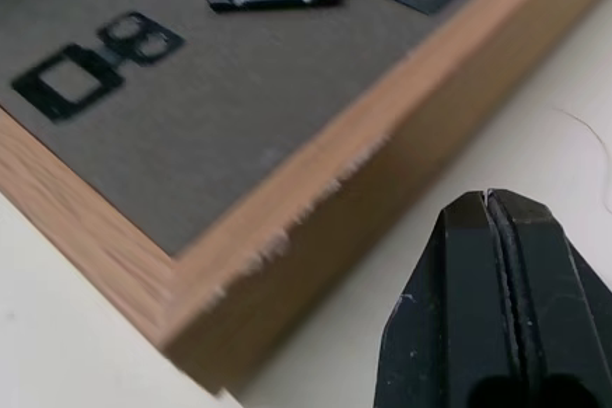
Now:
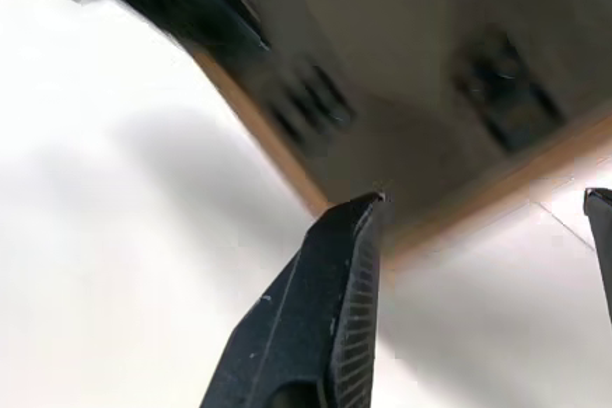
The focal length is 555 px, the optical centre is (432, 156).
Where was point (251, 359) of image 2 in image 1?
on the gripper
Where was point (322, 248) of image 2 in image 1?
on the gripper
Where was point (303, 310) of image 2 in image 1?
on the gripper
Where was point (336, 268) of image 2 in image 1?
on the gripper
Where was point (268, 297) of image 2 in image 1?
on the gripper
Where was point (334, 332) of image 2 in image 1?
on the gripper
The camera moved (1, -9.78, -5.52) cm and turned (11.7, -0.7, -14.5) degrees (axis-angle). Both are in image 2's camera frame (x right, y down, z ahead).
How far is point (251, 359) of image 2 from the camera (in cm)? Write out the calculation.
In image 1: it moves with the camera, so can't triangulate
Depth by eye: about 6.1 cm
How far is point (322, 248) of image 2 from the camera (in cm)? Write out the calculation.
In image 1: it moves with the camera, so can't triangulate
Depth by eye: about 7.4 cm
